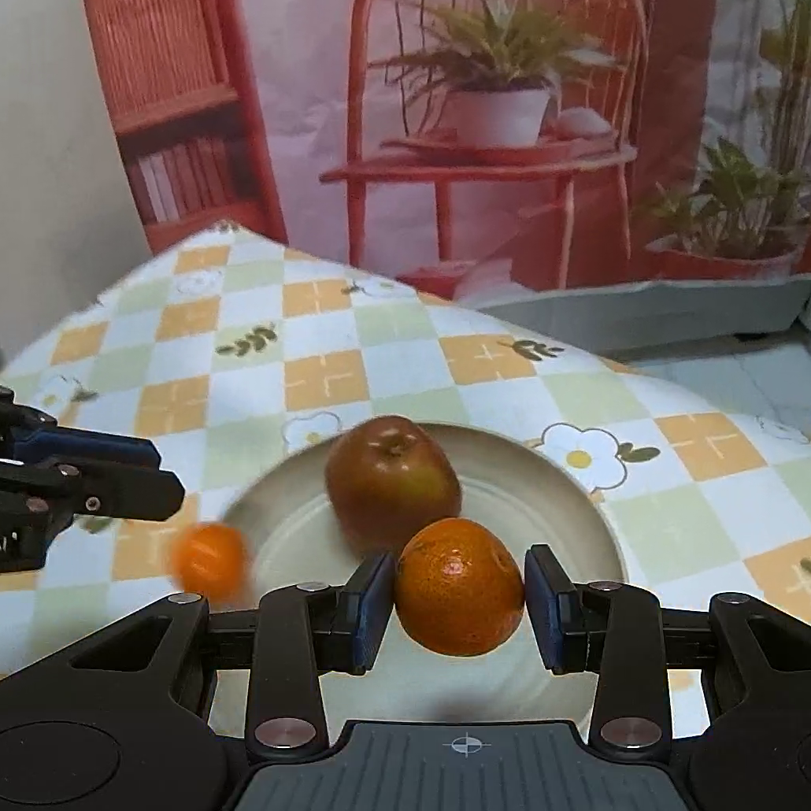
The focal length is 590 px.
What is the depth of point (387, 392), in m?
0.38
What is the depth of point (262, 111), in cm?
66.7
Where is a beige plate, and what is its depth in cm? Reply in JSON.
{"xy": [519, 496], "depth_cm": 30.0}
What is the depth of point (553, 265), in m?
0.93
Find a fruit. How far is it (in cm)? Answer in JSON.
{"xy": [457, 581], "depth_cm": 13.2}
